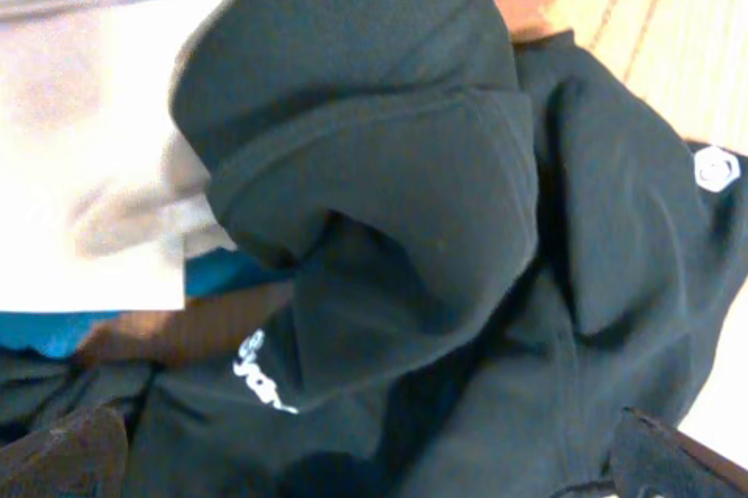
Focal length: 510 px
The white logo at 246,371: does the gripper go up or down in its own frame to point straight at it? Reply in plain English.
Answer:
You'd move down.
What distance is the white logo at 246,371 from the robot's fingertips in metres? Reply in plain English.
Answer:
0.089 metres away.
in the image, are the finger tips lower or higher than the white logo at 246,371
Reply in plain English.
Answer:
The finger tips are lower in the image.
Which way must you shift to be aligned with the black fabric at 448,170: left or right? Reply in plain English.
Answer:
Right for the black fabric at 448,170.
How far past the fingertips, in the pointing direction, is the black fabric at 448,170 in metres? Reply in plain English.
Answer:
Something like 0.079 metres.
